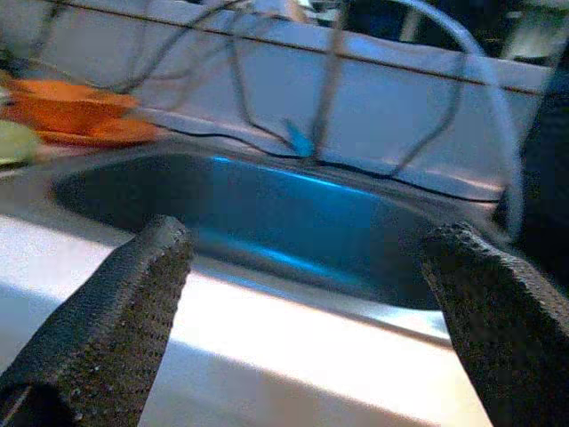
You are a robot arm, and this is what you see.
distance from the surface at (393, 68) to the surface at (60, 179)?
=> 51.3 cm.
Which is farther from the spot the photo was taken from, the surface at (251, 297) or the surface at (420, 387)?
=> The surface at (251, 297).
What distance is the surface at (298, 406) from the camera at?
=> 18.2 cm.
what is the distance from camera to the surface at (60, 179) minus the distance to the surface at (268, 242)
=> -25.2 cm.
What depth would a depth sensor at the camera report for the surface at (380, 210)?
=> 56.9 cm.
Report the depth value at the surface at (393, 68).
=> 59.1 cm.
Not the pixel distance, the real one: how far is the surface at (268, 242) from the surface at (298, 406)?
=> 45.9 cm.
